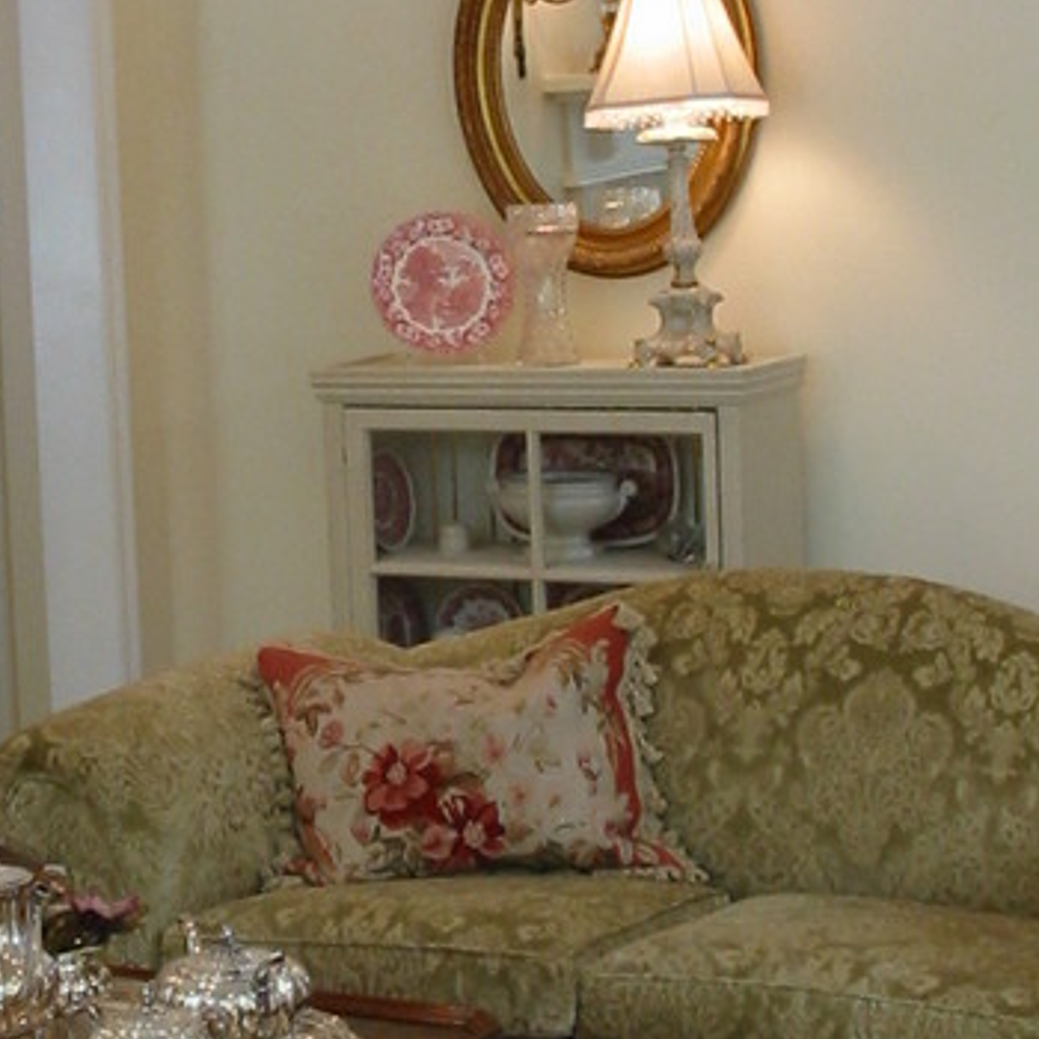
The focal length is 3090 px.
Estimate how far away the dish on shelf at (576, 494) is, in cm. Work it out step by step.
Edges: (491, 494), (678, 496)
Actual span ≈ 32.9 cm
Apparent span = √((678 - 491)² + (496 - 494)²) = 187 px
Depth = focal length · actual span / apparent span = 3090 · 32.9 / 187 = 543.6 cm
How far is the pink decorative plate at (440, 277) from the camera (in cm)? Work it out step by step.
Edges: (440, 211), (440, 359)
Actual span ≈ 26.6 cm
Apparent span = 359 - 211 = 148 px
Depth = focal length · actual span / apparent span = 3090 · 26.6 / 148 = 555.4 cm
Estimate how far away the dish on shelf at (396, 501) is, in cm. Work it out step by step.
Edges: (386, 448), (391, 554)
Actual span ≈ 19.4 cm
Apparent span = √((391 - 386)² + (554 - 448)²) = 106 px
Depth = focal length · actual span / apparent span = 3090 · 19.4 / 106 = 565.5 cm
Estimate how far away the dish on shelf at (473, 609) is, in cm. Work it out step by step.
Edges: (432, 634), (523, 606)
Actual span ≈ 17.3 cm
Apparent span = √((523 - 432)² + (634 - 606)²) = 95 px
Depth = focal length · actual span / apparent span = 3090 · 17.3 / 95 = 562.7 cm
